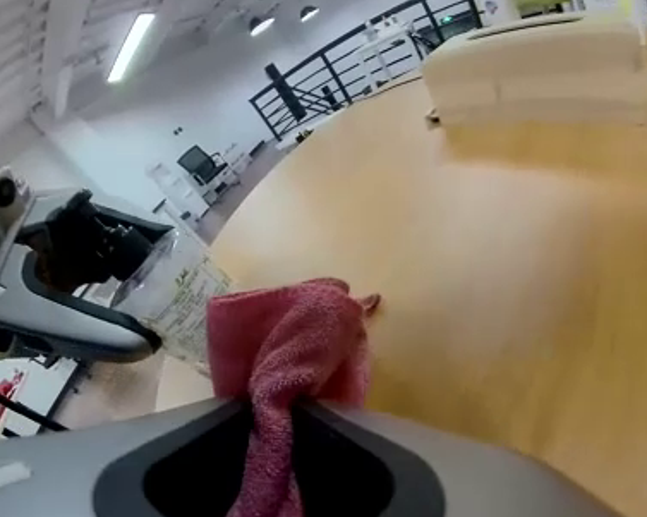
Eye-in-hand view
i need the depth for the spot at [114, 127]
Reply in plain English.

291.1 cm, roughly.

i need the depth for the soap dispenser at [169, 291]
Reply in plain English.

The camera is 11.8 cm from the soap dispenser at [169, 291].

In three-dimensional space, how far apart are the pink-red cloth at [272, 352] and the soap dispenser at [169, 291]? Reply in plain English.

About 6.4 cm apart.

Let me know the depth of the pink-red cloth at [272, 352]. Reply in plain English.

Around 10.4 cm.

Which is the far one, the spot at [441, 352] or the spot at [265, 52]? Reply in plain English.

The spot at [265, 52] is deeper.

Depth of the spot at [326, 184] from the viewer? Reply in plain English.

About 36.2 cm from the camera.

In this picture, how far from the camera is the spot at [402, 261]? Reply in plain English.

It's 19.6 cm away.

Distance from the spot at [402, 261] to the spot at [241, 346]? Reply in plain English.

The distance is about 13.6 cm.

